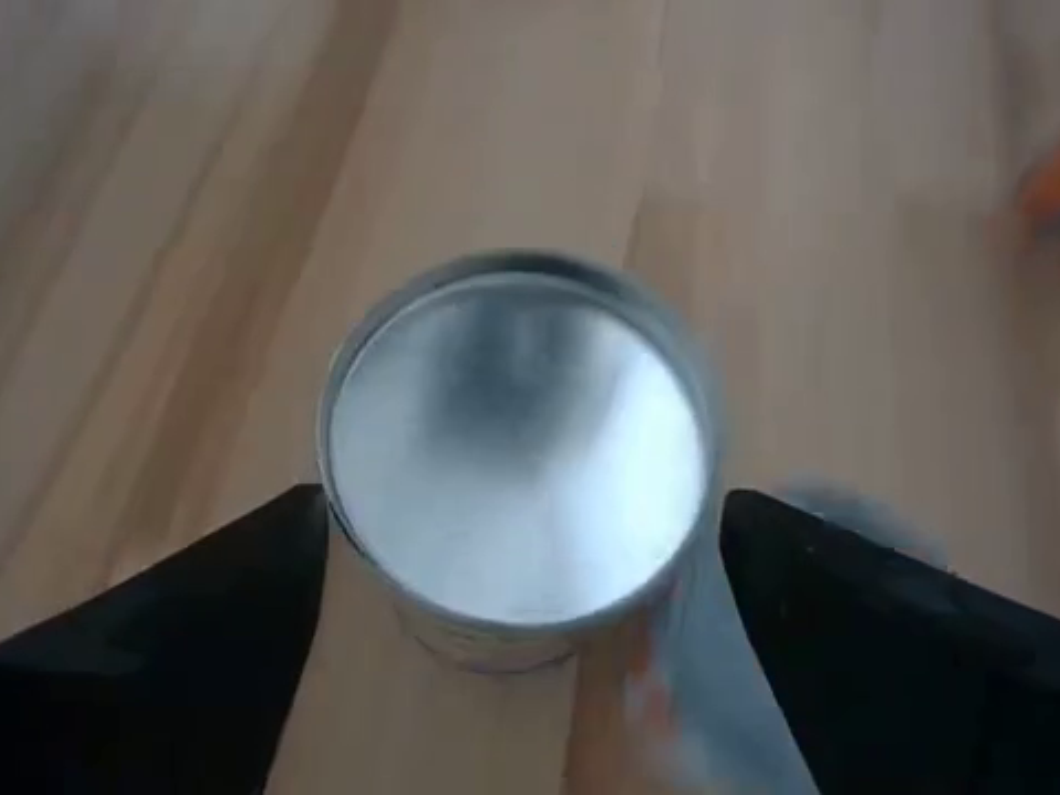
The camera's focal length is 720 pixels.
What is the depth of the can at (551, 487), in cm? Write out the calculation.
Real span ~ 6.7 cm
Opposite edges: (412, 283), (632, 606)
Span in pixels = sqrt((632 - 412)**2 + (606 - 283)**2) = 391 px
Depth = focal length * real span / span in pixels = 720 * 6.7 / 391 = 12.3 cm
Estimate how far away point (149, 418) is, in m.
0.229
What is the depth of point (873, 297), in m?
0.253
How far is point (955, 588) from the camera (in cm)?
7.3
